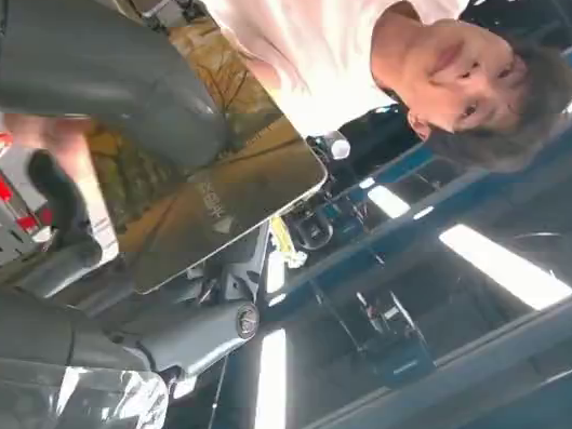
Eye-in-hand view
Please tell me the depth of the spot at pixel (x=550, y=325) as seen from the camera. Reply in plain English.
The photo places the spot at pixel (x=550, y=325) at a depth of 2.27 meters.
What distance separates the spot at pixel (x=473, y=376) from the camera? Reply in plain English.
The estimated depth of the spot at pixel (x=473, y=376) from the camera is 2.33 meters.
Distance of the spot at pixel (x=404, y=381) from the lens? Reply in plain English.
The z-distance from the camera to the spot at pixel (x=404, y=381) is 2.33 meters.
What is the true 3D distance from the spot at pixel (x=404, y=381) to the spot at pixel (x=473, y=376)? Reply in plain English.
Measured in 3D, the distance from the spot at pixel (x=404, y=381) to the spot at pixel (x=473, y=376) is 0.31 meters.
